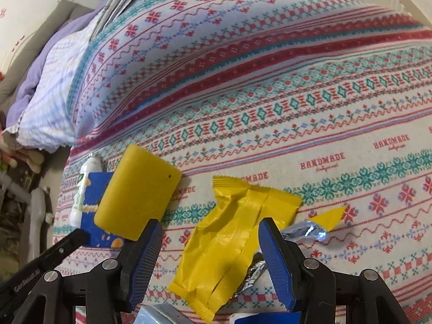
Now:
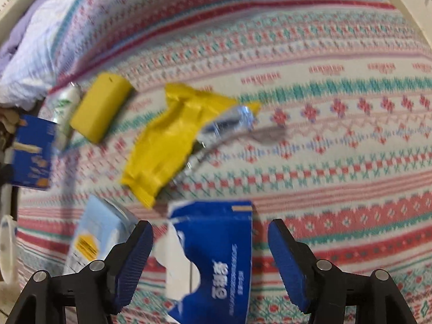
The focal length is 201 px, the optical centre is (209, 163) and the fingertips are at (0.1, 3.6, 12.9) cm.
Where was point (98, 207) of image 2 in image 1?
[153, 322]
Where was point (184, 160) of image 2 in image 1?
[244, 275]
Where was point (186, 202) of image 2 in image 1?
[248, 313]
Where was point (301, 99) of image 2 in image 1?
[369, 185]
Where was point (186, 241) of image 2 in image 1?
out of view
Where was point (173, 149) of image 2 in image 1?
[230, 259]
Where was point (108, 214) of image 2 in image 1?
out of view
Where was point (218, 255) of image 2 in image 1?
out of view
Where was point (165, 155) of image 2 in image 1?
[222, 268]
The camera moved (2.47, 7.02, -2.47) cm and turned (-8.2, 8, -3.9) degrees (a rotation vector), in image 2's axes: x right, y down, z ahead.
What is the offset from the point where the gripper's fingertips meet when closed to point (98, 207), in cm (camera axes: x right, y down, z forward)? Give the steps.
Match in image 1: (153, 322)
Lens distortion: too large to triangulate
Depth by eye ≈ 15.8 cm
Right of the camera ≈ -10.0 cm
Down from the camera ≈ 4.0 cm
From the fingertips = (right, down, depth) - fingertips = (-10.0, 4.0, 15.8) - (0.1, 3.6, 12.9) = (-10.1, 0.4, 2.9) cm
Between the fingers? no
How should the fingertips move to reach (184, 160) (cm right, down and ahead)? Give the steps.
Match in image 1: (244, 275)
Lens distortion: too large to triangulate
Depth by eye ≈ 18.2 cm
Right of the camera = (x - centre x) · depth / focal length = (184 - 209) · 18.2 / 201 = -2.3 cm
Down from the camera = (y - centre y) · depth / focal length = (160 - 163) · 18.2 / 201 = -0.3 cm
From the fingertips = (right, down, depth) - fingertips = (-2.3, -0.3, 18.2) - (0.1, 3.6, 12.9) = (-2.4, -3.9, 5.3) cm
Between the fingers? no
